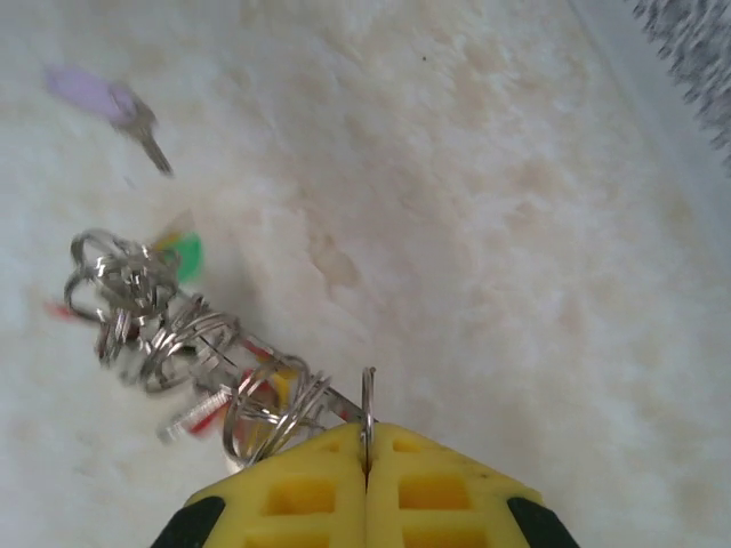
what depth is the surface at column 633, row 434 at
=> 13.2 inches
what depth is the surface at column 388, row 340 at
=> 11.2 inches
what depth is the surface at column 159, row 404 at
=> 8.7 inches
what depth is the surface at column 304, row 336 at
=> 10.4 inches
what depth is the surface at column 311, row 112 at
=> 12.8 inches
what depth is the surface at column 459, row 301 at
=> 12.5 inches
